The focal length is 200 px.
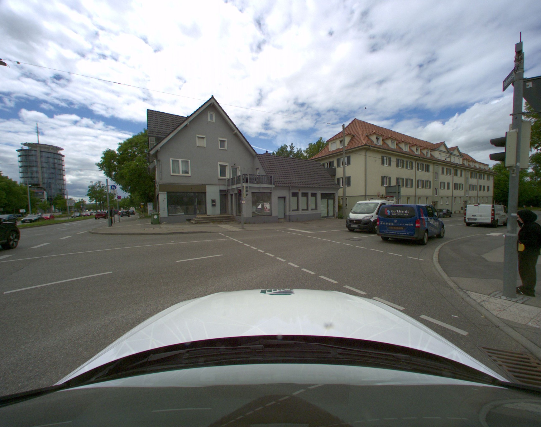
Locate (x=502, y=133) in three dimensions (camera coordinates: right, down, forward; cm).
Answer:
(392, -133, 347)

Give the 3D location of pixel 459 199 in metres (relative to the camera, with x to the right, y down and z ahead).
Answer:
(40.33, -2.71, 43.97)

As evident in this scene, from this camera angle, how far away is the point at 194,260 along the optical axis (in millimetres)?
6067

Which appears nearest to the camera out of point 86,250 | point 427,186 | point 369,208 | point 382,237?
point 86,250

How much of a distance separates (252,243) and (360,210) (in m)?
9.33

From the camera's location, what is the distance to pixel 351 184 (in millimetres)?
27776

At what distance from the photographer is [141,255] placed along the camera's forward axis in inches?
266

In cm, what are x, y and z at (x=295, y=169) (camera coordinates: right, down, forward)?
(241, -481, 2283)

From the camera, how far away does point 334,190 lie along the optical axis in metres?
23.3

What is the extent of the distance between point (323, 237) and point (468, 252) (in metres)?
5.77

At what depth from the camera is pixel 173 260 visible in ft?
19.9

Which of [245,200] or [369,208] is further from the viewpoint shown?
[245,200]

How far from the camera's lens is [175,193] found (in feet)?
61.2

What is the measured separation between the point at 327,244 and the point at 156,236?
9.03 m

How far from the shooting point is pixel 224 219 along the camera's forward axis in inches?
763

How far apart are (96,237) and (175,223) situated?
7282 millimetres

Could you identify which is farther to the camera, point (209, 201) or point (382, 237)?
point (209, 201)

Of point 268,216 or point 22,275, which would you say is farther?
point 268,216

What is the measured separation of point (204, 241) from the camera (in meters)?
9.54

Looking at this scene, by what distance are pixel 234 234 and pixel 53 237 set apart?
10.8 metres

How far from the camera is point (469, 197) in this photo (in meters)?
46.3

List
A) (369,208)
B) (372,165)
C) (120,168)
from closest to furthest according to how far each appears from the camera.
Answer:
1. (369,208)
2. (372,165)
3. (120,168)

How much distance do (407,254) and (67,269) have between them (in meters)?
10.2
